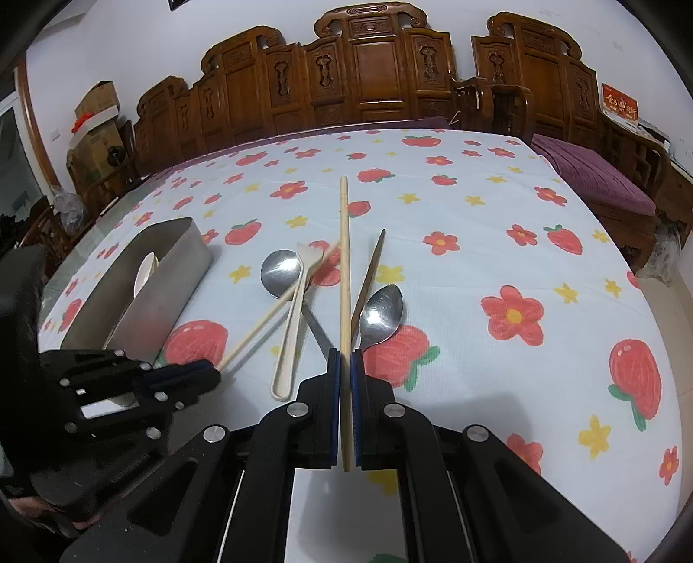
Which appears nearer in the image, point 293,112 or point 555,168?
point 555,168

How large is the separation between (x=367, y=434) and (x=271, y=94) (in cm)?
148.3

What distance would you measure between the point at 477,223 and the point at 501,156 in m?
0.261

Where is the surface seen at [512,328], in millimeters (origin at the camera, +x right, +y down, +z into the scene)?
(124, 27, 169)

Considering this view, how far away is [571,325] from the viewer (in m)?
0.156

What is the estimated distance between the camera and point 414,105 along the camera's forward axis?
952 millimetres

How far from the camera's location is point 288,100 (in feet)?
3.460

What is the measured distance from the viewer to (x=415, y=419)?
2.95 inches

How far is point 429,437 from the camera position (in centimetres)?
6.6

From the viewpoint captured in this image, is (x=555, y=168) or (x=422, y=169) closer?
(x=422, y=169)

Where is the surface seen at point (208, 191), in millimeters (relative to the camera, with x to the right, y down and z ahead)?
(-273, -202, 459)

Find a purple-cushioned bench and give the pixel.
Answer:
(594, 182)

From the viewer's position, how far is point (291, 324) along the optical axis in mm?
202

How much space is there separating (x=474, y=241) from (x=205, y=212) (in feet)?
1.305

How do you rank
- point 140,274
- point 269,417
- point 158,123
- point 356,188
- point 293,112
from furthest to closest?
point 158,123 → point 293,112 → point 356,188 → point 140,274 → point 269,417

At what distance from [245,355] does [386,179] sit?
292 mm

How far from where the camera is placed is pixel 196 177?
22.24 inches

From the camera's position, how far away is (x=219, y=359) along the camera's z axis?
0.192m
